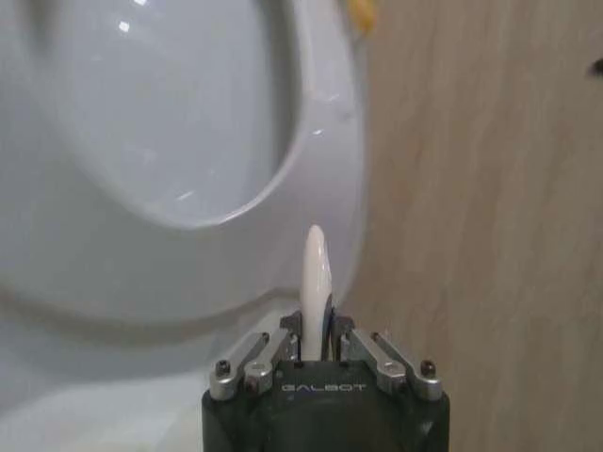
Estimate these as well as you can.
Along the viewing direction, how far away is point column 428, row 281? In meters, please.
Depth: 0.600 m.
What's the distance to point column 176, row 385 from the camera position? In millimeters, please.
261 mm, roughly.
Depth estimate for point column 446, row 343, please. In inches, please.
About 22.1 in from the camera.
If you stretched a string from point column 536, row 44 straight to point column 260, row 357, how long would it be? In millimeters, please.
~632 mm
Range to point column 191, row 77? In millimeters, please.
299 mm from the camera.
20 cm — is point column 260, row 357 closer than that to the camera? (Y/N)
Y
